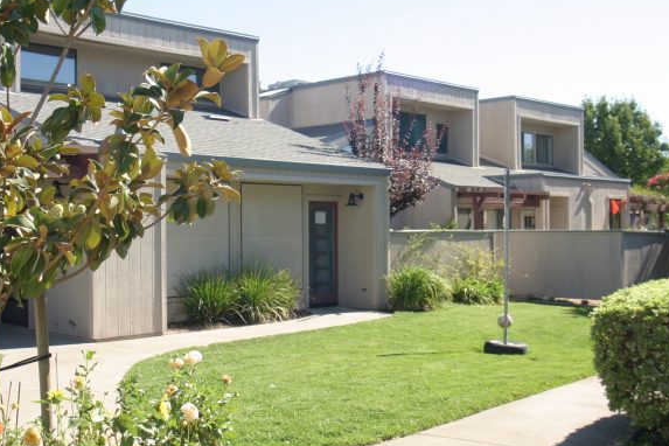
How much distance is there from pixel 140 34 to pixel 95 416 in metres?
16.3

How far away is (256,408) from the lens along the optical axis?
8.17 metres

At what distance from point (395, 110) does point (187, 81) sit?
20898 mm

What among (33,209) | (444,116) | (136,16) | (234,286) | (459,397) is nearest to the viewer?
(33,209)

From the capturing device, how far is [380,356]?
11571 mm

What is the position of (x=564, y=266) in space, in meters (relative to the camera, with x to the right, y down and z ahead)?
(5.55, 1.06, 20.68)

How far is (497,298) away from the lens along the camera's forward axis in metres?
19.6

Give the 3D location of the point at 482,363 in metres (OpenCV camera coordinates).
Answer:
(1.93, 1.84, 11.06)

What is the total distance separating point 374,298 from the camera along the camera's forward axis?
17.9m

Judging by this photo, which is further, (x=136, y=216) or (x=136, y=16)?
(x=136, y=16)

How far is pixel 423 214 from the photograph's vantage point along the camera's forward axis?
980 inches

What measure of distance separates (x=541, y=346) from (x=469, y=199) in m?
13.6

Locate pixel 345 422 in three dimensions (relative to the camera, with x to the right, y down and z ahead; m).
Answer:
(0.09, 1.82, 7.64)

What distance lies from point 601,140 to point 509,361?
56.9m

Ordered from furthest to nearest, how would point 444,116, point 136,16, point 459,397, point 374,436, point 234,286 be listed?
point 444,116 > point 136,16 > point 234,286 > point 459,397 > point 374,436

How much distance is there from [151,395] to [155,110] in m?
5.51

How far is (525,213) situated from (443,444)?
22.7 metres

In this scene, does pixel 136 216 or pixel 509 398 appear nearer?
pixel 136 216

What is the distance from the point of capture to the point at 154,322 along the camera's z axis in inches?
536

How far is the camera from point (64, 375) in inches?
390

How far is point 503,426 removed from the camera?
7749 millimetres

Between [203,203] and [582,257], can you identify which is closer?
[203,203]

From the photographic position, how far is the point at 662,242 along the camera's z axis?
69.4 ft
